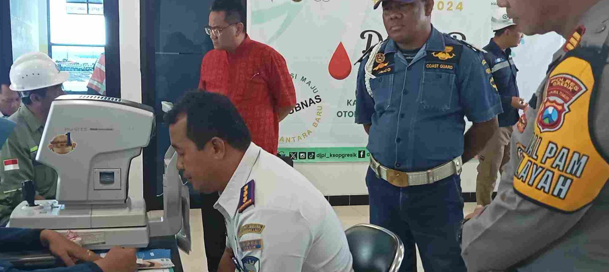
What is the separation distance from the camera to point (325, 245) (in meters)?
1.37

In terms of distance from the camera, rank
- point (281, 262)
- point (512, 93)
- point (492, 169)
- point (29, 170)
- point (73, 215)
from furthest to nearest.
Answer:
point (492, 169) > point (512, 93) > point (29, 170) > point (73, 215) > point (281, 262)

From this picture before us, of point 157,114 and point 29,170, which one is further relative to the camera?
point 157,114

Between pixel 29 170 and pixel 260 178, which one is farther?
pixel 29 170

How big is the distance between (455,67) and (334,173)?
2.91 metres

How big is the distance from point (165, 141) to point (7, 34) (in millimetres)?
1424

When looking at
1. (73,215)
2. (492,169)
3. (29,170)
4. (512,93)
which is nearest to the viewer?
(73,215)

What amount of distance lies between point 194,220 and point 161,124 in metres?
0.81

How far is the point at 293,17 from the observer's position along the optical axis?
4640mm

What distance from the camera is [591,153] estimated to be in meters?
0.85

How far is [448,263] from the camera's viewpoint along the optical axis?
78.2 inches

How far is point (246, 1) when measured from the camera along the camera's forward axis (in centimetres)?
455

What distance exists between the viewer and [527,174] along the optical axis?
93 cm

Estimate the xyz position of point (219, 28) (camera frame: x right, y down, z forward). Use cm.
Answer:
(-43, -54, 289)

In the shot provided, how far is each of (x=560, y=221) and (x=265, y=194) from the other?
0.63 m

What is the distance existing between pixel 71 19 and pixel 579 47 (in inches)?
165

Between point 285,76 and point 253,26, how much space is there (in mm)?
1631

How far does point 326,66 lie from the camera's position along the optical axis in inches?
188

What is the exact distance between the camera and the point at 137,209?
1.70m

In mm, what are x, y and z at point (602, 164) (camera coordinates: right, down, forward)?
(430, 42, 850)

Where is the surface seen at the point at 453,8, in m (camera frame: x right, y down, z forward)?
(1.23, -1.06, 4.91)

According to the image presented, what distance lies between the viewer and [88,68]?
4.45 m

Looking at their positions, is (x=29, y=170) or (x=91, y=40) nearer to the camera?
(x=29, y=170)
